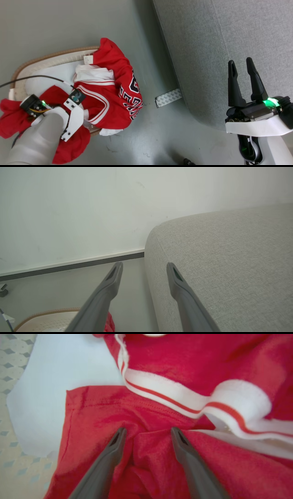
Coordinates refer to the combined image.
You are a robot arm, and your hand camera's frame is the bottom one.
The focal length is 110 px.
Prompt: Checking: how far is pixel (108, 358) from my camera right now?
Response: 10.0 centimeters, roughly.

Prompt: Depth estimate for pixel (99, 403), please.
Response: It's roughly 10.8 centimeters from the lens.

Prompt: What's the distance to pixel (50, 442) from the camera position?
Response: About 11.7 centimeters.

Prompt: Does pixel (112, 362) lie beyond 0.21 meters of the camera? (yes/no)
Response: No

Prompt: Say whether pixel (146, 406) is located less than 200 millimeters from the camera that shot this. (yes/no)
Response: Yes

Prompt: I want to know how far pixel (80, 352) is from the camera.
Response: It's roughly 9.9 centimeters from the lens.

